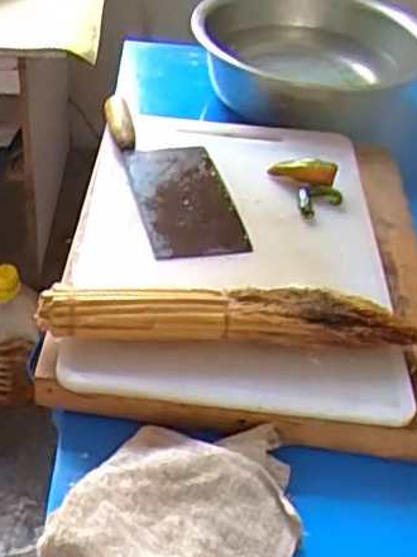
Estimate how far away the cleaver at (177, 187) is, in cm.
85.4
